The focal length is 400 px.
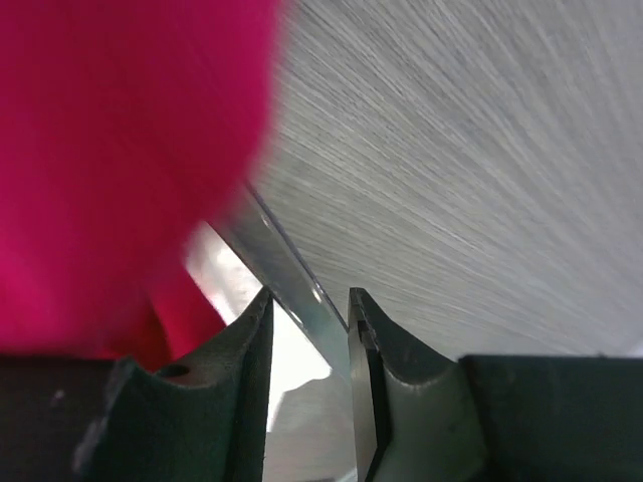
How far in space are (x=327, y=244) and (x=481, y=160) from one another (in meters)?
0.105

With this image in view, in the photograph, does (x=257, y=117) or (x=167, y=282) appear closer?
(x=257, y=117)

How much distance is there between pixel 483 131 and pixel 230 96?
142mm

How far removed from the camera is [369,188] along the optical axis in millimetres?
216

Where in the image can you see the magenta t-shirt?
[111, 151]

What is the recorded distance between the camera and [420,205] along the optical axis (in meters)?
0.239

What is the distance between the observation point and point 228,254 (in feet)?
0.664

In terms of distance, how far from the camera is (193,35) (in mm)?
137

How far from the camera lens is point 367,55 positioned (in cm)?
16.9

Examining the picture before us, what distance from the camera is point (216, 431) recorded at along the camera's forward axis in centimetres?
5.6

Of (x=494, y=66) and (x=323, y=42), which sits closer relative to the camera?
(x=323, y=42)

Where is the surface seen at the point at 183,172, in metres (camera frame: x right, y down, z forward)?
(-0.058, -0.030, 0.164)

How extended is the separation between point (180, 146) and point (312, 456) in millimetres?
378

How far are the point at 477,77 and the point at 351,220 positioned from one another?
0.098m

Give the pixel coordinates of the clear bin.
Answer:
(284, 269)

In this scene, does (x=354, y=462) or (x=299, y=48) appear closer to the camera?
(x=299, y=48)

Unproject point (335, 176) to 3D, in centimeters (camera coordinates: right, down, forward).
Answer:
(0.6, -3.4, 20.3)

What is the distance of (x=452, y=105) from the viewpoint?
0.202 m

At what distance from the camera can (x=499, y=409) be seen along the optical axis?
0.105 feet
